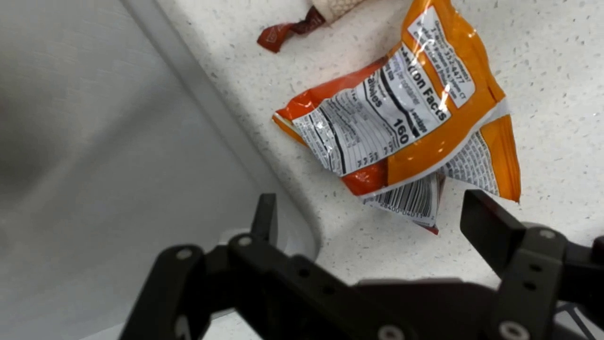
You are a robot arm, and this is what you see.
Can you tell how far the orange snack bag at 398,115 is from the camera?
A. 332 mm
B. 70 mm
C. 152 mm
C. 152 mm

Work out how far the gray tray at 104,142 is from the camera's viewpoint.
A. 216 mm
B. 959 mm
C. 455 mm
A. 216 mm

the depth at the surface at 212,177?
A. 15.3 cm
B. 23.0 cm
B. 23.0 cm

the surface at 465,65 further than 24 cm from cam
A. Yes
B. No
B. No

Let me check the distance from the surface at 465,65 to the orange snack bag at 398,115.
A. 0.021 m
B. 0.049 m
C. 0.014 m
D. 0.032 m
D. 0.032 m

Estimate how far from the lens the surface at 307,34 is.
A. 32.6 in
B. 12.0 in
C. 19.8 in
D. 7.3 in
D. 7.3 in

